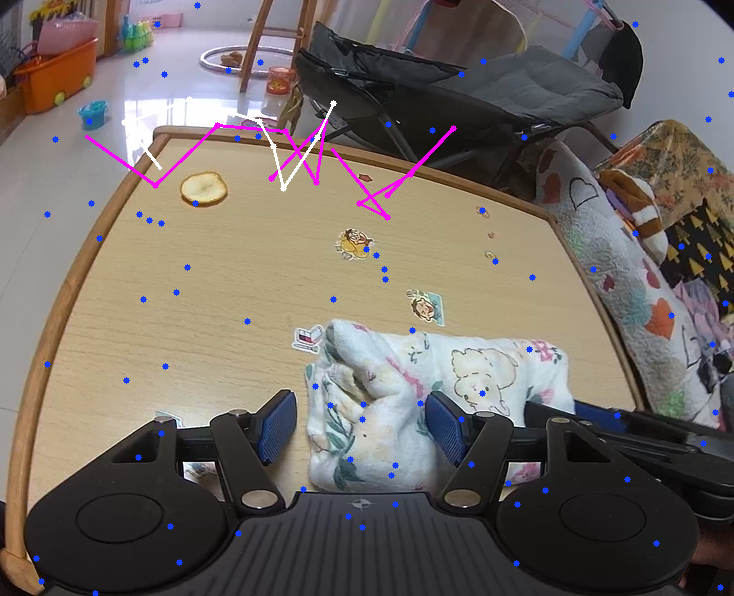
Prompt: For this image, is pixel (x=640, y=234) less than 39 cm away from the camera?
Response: Nope

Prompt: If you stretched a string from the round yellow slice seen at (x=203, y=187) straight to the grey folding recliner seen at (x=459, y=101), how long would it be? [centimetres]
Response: 58.3

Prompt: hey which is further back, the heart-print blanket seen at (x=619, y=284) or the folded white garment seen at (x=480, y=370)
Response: heart-print blanket

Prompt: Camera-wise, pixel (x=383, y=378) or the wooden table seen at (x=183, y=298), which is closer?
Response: pixel (x=383, y=378)

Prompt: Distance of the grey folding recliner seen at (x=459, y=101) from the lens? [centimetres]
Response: 58.5

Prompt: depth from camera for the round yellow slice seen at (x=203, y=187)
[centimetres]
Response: 23.7

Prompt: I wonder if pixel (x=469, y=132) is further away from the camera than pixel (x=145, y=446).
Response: Yep

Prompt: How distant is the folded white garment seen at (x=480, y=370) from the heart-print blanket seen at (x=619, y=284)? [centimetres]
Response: 85.2

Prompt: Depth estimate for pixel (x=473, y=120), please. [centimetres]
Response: 62.9

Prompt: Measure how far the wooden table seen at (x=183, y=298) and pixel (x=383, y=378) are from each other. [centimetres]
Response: 12.7

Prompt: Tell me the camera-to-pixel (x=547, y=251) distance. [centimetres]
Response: 35.5

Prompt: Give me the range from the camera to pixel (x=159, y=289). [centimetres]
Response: 18.0

